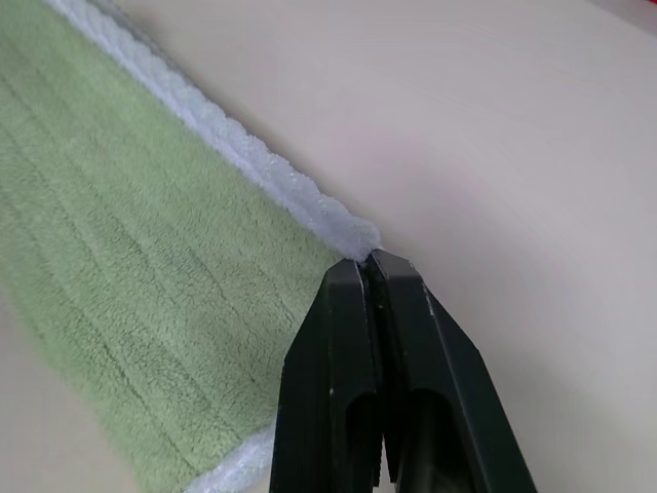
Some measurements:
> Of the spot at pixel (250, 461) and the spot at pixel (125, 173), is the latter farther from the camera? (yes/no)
Yes.
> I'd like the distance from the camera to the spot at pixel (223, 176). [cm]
11.8
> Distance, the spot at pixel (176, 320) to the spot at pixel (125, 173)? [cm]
5.3
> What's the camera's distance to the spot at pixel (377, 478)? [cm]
6.3
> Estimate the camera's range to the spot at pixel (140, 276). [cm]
11.3
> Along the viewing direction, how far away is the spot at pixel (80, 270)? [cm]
11.7
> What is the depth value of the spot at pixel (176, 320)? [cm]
10.6
